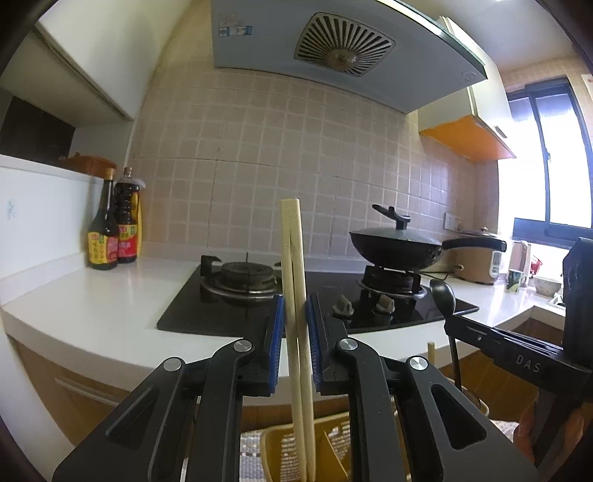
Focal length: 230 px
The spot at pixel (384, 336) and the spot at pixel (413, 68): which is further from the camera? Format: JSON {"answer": "spot at pixel (413, 68)"}
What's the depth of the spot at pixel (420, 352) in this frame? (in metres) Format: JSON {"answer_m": 0.285}
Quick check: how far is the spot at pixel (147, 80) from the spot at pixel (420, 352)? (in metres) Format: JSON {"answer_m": 1.155}
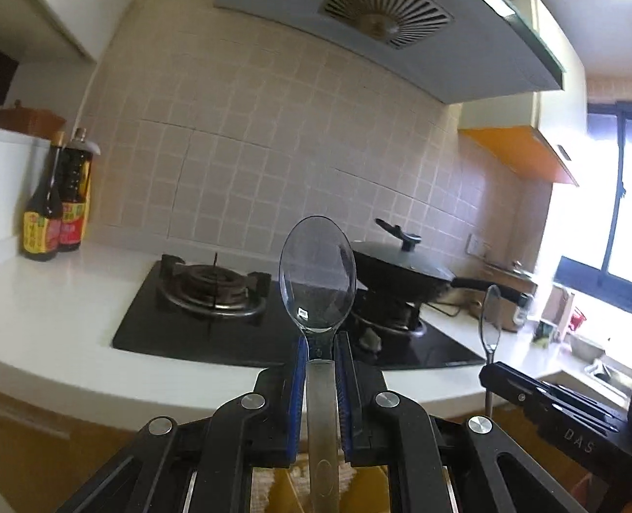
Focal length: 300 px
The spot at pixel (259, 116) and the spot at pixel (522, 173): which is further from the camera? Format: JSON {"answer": "spot at pixel (522, 173)"}
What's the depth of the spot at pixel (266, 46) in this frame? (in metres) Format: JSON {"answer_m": 0.722}
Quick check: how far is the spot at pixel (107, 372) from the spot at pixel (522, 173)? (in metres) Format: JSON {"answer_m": 1.607}
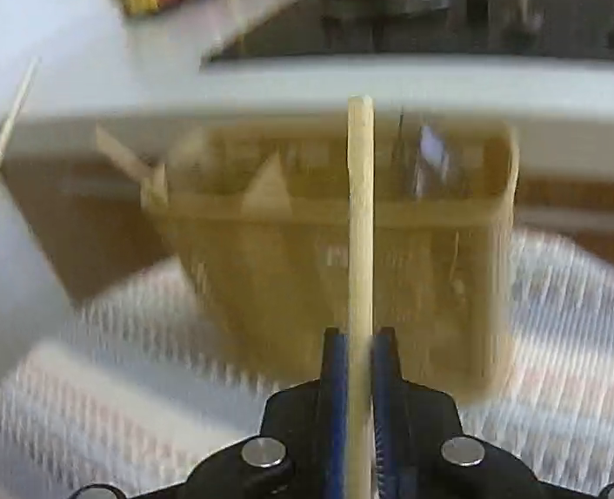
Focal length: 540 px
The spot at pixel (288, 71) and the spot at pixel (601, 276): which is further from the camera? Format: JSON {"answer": "spot at pixel (288, 71)"}
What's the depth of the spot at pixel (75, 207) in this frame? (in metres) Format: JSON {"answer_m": 0.638}
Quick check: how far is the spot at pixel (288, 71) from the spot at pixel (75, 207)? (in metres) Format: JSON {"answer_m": 0.348}
